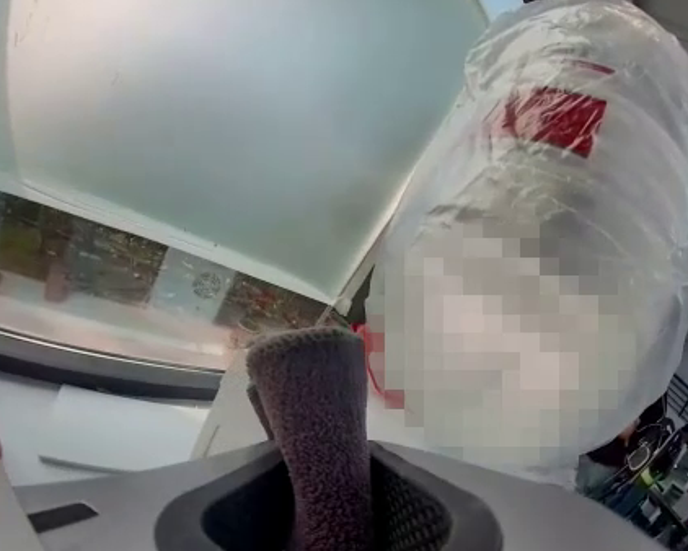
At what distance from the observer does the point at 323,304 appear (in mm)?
865

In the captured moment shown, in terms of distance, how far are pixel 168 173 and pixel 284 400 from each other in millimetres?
555

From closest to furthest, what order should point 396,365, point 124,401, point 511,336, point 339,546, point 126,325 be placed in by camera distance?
point 339,546 → point 511,336 → point 396,365 → point 124,401 → point 126,325

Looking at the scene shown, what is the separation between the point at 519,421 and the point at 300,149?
2.114 feet

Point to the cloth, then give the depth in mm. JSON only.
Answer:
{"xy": [318, 475], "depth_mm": 62}

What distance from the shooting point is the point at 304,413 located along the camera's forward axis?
0.07m

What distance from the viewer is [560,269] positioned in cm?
10.9

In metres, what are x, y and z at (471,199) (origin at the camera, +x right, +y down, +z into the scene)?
(0.082, -0.051, 0.151)

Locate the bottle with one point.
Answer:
[576,206]

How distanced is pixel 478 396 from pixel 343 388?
4.28 inches

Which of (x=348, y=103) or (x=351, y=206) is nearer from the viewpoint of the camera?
(x=348, y=103)

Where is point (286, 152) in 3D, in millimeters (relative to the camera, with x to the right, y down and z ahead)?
(-133, -295, 565)

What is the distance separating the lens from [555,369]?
104mm

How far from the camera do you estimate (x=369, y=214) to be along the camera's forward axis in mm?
782

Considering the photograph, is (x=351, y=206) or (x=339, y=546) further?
(x=351, y=206)

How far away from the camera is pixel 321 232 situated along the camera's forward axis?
2.345ft

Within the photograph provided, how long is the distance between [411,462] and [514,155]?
178 mm

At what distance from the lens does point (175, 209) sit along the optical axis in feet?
1.54

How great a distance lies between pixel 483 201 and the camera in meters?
0.14
